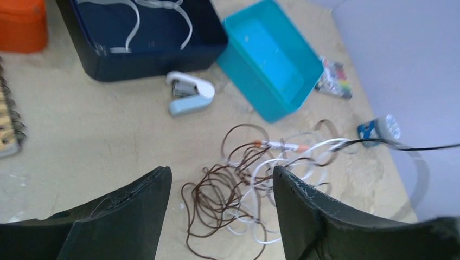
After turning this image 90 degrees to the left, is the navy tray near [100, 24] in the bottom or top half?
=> bottom
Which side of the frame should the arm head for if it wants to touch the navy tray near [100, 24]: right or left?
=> left
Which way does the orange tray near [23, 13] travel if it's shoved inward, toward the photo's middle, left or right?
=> right
